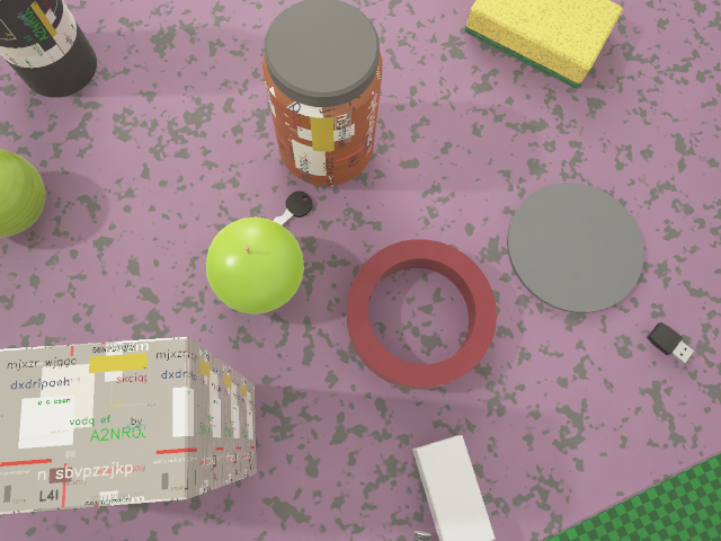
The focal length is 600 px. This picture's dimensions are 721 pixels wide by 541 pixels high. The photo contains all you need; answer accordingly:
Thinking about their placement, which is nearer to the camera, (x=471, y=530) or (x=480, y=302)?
(x=471, y=530)

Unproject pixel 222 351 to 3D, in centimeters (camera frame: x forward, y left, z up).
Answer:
(43.2, 9.9, -5.8)

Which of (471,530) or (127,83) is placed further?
(127,83)

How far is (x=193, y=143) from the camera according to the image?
47.7 cm

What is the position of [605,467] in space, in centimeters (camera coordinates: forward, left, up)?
(41.9, -17.1, -13.7)

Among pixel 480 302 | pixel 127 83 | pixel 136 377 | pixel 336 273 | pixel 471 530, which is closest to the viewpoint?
pixel 136 377

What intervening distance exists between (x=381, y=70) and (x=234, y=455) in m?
0.25

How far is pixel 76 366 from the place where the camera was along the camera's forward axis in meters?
0.23

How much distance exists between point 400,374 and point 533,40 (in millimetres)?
288

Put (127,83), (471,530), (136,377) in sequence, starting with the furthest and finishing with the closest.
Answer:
(127,83)
(471,530)
(136,377)

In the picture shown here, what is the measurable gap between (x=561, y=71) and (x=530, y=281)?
7.12 inches

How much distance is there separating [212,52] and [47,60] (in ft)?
0.41

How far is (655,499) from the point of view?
1.20 metres

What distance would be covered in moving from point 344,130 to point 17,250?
0.26 metres

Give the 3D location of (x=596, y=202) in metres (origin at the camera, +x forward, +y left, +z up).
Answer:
(0.470, -0.185, 0.053)

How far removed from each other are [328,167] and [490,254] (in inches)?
5.52

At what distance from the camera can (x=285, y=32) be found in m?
0.36

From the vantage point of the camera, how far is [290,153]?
17.04 inches

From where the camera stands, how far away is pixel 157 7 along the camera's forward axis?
0.51 metres

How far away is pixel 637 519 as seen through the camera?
1185 mm

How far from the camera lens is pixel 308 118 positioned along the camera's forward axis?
1.214 ft

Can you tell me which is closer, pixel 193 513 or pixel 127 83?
pixel 193 513

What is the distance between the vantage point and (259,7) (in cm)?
51.5
